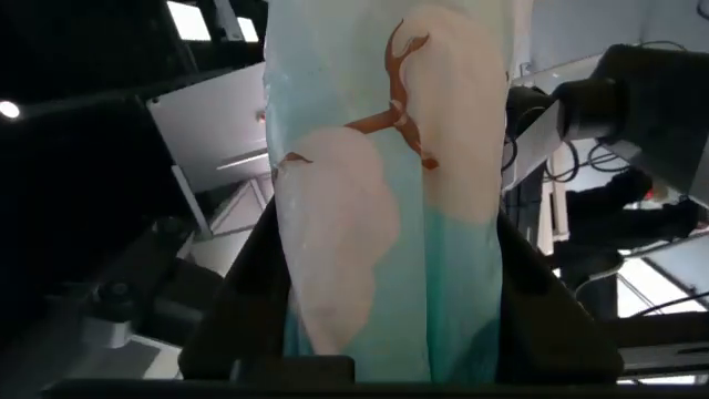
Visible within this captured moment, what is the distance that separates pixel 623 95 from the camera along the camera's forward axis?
51.0cm

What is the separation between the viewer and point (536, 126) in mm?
508

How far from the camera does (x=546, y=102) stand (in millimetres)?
510

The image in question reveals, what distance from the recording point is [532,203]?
609 millimetres

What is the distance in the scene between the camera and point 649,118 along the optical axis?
1.569 ft

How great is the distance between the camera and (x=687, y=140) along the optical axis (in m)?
0.433
